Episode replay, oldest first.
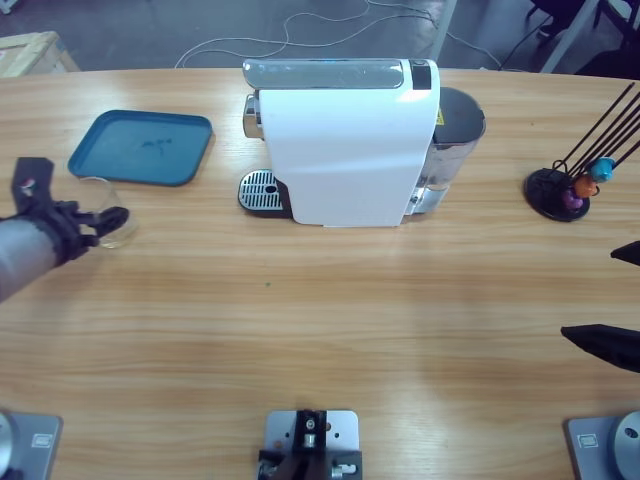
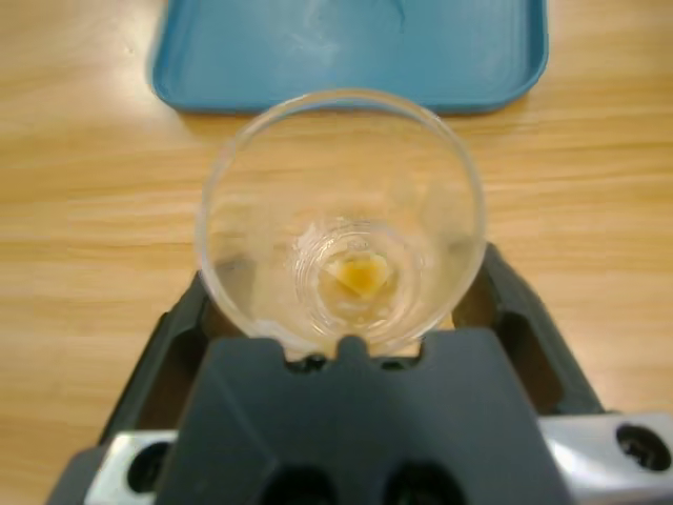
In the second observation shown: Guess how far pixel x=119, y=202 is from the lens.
approx. 20.0 centimetres
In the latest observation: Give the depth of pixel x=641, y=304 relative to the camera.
approx. 14.3 centimetres
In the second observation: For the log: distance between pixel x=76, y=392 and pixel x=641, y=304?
approx. 30.4 centimetres
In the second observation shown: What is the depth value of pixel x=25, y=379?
approx. 18.8 centimetres
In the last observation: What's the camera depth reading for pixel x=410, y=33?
approx. 18.7 centimetres
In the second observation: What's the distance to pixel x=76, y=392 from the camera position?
approx. 18.0 centimetres
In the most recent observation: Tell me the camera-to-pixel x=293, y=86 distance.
approx. 19.3 centimetres
